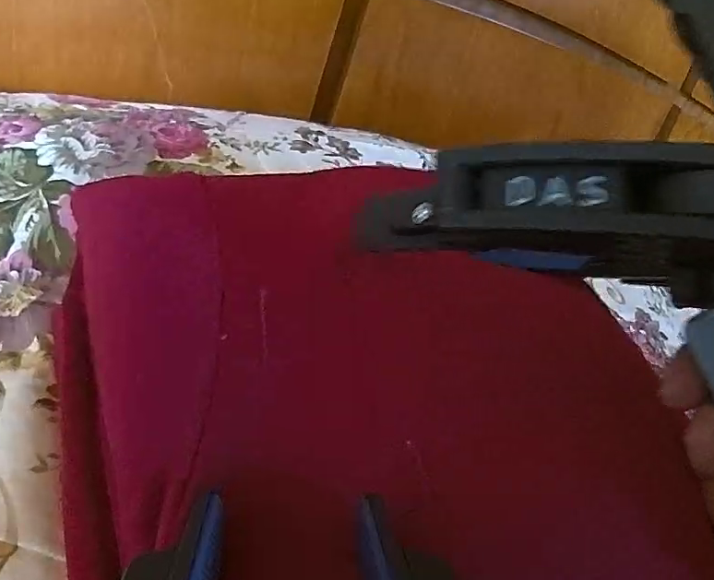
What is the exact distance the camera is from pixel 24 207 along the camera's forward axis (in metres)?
0.244

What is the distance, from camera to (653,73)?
522 millimetres

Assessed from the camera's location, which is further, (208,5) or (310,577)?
(208,5)

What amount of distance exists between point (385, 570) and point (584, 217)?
0.077 m

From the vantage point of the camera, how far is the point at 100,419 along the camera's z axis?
0.144 metres

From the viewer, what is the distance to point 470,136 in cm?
53.8

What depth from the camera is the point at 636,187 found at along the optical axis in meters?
0.102

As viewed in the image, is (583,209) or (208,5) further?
(208,5)

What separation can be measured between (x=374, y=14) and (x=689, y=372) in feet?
1.358

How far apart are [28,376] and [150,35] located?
0.343 m

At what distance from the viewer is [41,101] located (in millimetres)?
350

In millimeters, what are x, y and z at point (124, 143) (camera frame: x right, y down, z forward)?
(-136, -91, 312)

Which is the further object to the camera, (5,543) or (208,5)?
(208,5)

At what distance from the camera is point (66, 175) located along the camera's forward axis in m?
0.271

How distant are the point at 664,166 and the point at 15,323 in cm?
21.9

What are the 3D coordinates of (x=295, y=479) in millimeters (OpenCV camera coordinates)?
(-15, 46, 132)

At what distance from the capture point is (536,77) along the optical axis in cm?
50.9
